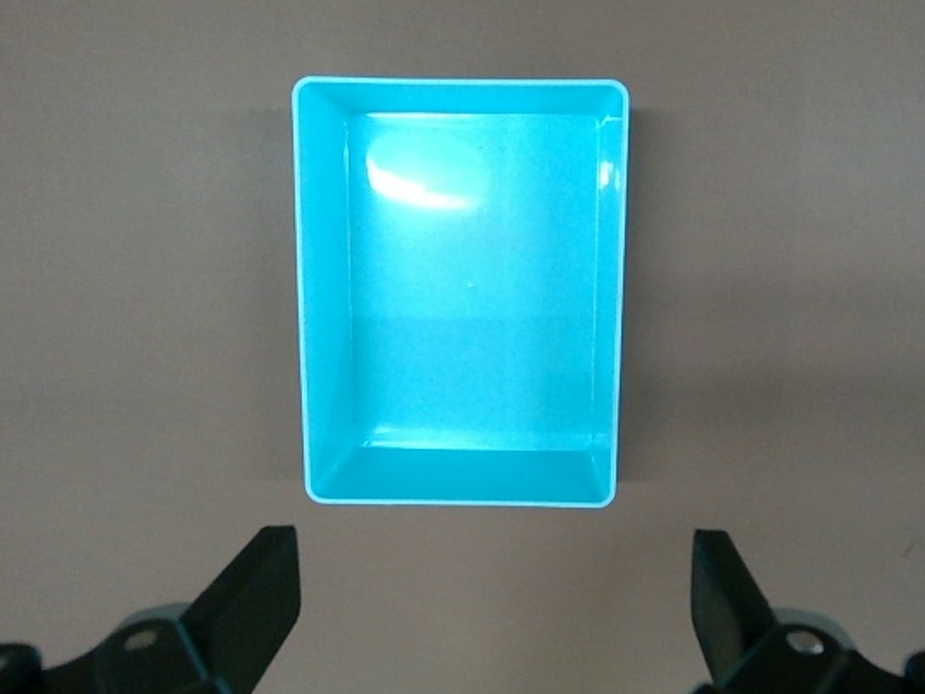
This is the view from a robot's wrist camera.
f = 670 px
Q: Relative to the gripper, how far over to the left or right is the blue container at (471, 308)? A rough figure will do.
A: Probably 48mm to the left.
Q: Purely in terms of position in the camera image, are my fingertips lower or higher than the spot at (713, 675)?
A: The fingertips are higher in the camera image.
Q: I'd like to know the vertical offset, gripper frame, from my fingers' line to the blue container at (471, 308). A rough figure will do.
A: About 30mm up.
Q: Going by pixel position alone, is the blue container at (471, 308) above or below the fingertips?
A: In the frame, the blue container at (471, 308) is above the fingertips.
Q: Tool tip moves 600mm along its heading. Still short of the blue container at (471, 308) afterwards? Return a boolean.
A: false
